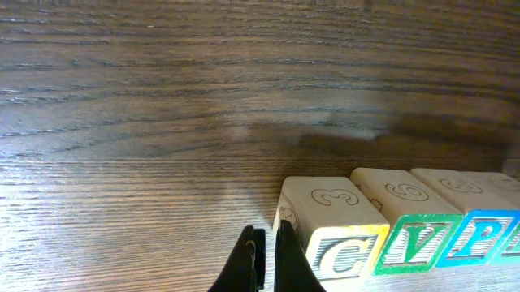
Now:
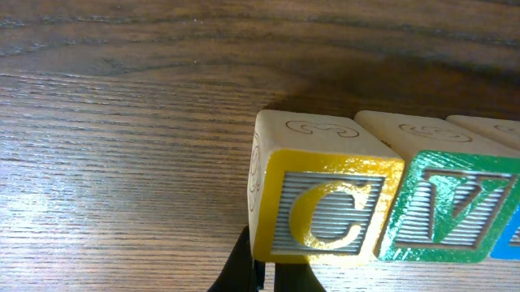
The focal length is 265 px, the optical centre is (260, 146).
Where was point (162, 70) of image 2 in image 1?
[198, 150]
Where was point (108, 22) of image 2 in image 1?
[157, 119]
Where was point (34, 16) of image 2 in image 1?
[97, 119]
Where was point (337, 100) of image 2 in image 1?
[325, 160]
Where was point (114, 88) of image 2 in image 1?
[159, 164]
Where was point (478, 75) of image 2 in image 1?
[418, 137]
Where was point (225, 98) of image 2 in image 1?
[245, 165]
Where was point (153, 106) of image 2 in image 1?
[189, 175]
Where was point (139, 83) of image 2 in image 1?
[179, 160]
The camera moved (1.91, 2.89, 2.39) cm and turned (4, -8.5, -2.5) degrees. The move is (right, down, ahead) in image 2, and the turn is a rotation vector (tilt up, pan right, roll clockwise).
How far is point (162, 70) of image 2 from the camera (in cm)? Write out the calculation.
In image 1: (198, 150)
Lens distortion: small
Without the rotation = (198, 150) rotated by (-4, 8.5, 2.5) degrees = (238, 166)
Disparity in y = 166 − 70 = 96 px
Pixels from centre = 166 − 146 = 20 px
Depth = (focal length × move down − pixels from centre × move ahead) ÷ disparity = (265 × 2.89 − 20 × 2.39) ÷ 96 = (765.85 − 47.8) ÷ 96 = 718.05 ÷ 96 = 7.5 cm
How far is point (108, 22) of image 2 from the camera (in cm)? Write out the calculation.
In image 1: (157, 119)
Lens distortion: small
Without the rotation = (157, 119) rotated by (-4, 8.5, 2.5) degrees = (201, 135)
Disparity in y = 135 − 22 = 113 px
Pixels from centre = 135 − 146 = -11 px
Depth = (focal length × move down − pixels from centre × move ahead) ÷ disparity = (265 × 2.89 − (-11) × 2.39) ÷ 113 = (765.85 − (-26.29)) ÷ 113 = 792.14 ÷ 113 = 7.0 cm
